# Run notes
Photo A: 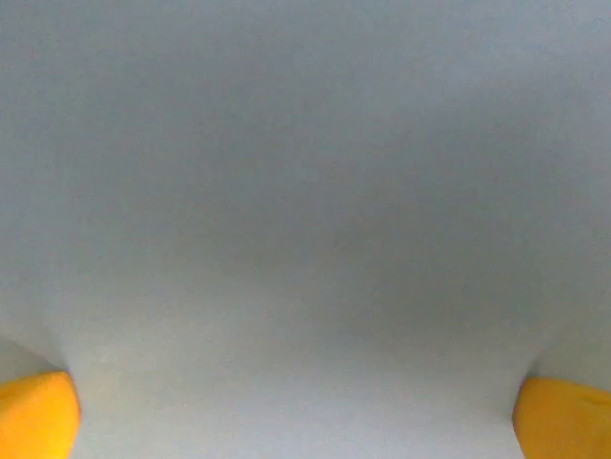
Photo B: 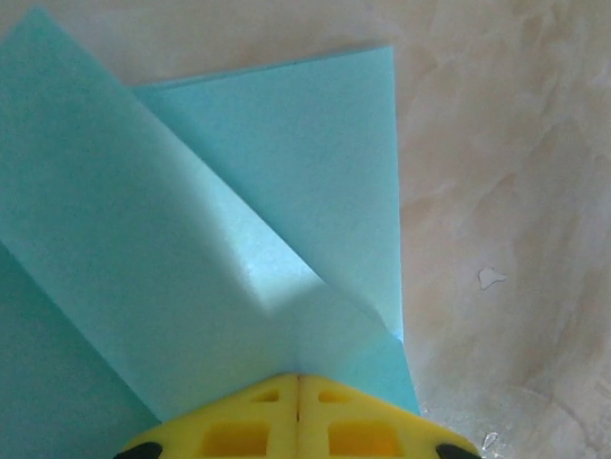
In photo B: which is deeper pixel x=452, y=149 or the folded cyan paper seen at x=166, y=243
pixel x=452, y=149

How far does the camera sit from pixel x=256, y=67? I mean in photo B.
roughly 7.0 centimeters

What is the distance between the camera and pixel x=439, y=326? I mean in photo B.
roughly 12.3 centimeters

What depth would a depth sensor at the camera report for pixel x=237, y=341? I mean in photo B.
roughly 8.0 centimeters

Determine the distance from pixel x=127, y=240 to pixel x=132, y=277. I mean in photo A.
roughly 0.8 centimeters

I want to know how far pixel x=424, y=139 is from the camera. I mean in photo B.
roughly 9.9 centimeters

